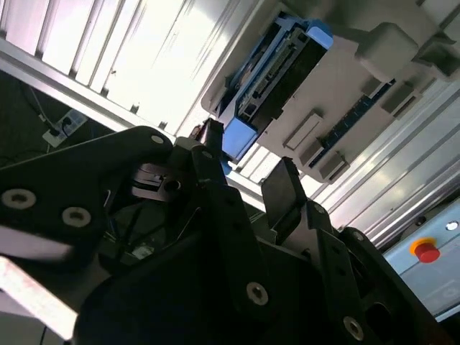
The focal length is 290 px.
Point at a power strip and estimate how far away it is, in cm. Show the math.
Pixel: (54, 140)
Edge pixels: (58, 121), (70, 134)
Apparent size = sqrt((70 - 58)**2 + (134 - 121)**2) = 18 px
True size ~ 7.2 cm
Depth = focal length * true size / apparent size = 290 * 7.2 / 18 = 116.0 cm
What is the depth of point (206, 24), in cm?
30.7
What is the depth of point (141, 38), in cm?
31.6
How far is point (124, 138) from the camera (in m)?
0.101
